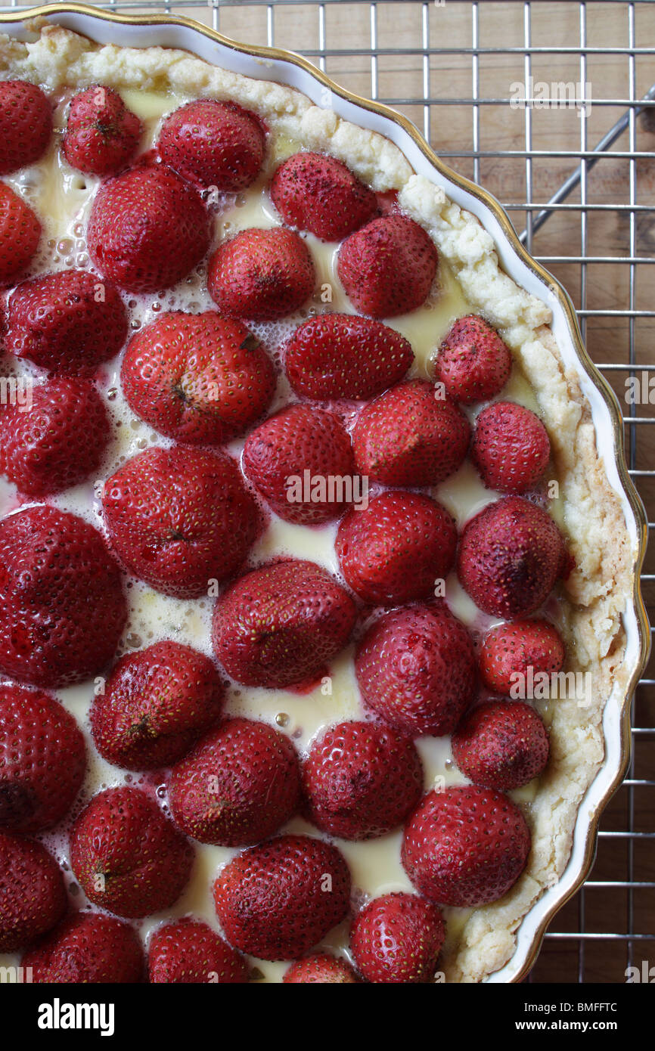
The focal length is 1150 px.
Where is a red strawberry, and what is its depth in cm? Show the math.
Position in the image: (180, 518)
Edges: (113, 474), (242, 560)
Apparent size = sqrt((242 - 113)^2 + (560 - 474)^2) = 155 px
Physical size: about 3.5 cm
Distance from the camera = focal length * physical size / apparent size = 1150 * 3.5 / 155 = 26.0 cm
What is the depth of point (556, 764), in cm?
27.2
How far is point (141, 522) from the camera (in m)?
0.257
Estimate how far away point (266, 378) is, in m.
0.264
